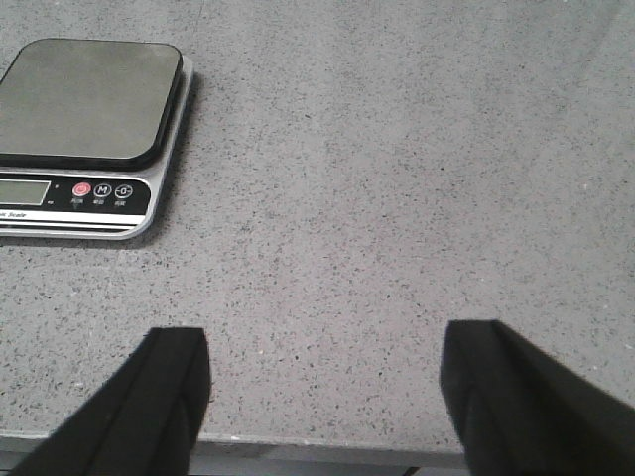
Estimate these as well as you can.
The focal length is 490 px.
**Between pixel (75, 384) and pixel (259, 171), what's the distance? (Unit: millimetres)**
It's about 198 mm.

**Between pixel (471, 165) and pixel (459, 424), what's the distance? (Unit: millimetres)**
It's about 343 mm.

**Between pixel (164, 261) and pixel (527, 93), what's the distance? (Unit: millimetres)**
It's about 369 mm.

**Range to pixel (45, 76)? (Unit: millimetres)**
It's roughly 396 mm from the lens.

**In this picture, how far from the camera is pixel (527, 93)? (Unit: millimetres)**
That's 473 mm.

**Estimate depth: pixel (459, 424). (Unit: millimetres)**
I'd estimate 97 mm.

**Between pixel (259, 171) and pixel (75, 384), which is at greater depth?**
Pixel (259, 171) is more distant.

**How far is pixel (164, 261) from me, looking through this camera? (Unit: millimetres)**
I'd estimate 341 mm.

